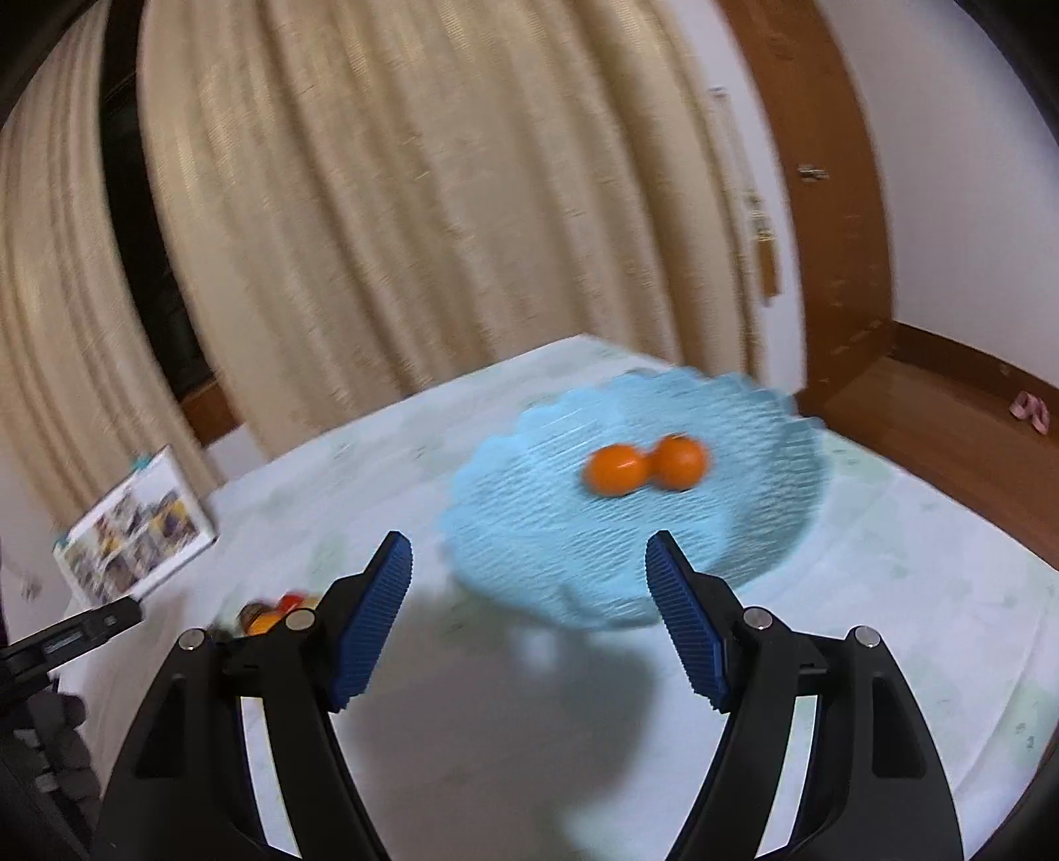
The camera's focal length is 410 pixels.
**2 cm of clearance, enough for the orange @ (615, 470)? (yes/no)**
No

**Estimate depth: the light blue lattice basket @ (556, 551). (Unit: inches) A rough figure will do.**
9

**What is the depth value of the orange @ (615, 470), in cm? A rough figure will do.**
26

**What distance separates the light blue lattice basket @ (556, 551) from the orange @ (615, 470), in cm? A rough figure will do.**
6

